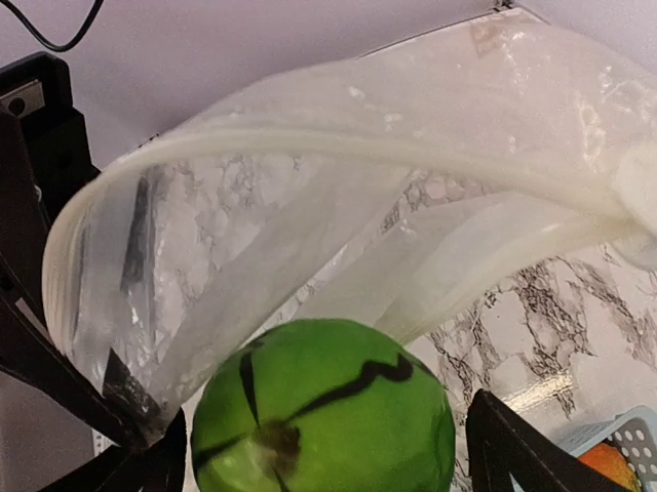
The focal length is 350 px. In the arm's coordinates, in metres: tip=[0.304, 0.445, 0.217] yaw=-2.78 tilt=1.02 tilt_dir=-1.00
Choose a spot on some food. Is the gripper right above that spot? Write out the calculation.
Food: pixel (322, 407)
Where the gripper would land: (324, 422)
Gap right in the image ≈ 0.011 m
Gap up in the image ≈ 0.002 m
Image right, in the arm's axes = (cos(yaw), sin(yaw)) = (cos(-2.78), sin(-2.78)) = (-0.935, -0.354)
Image up, in the arm's axes = (-sin(yaw), cos(yaw)) = (0.354, -0.935)
Move = gap right · image right + gap up · image up = 0.011 · (-0.935, -0.354) + 0.002 · (0.354, -0.935) = (-0.010, -0.006) m
Goal = tip + move = (0.304, 0.445) + (-0.010, -0.006) = (0.294, 0.439) m
Distance to move = √((-0.010)² + (-0.006)²) = 0.012 m
Lined up (within 0.02 m)? 0.012 < 0.02, so yes
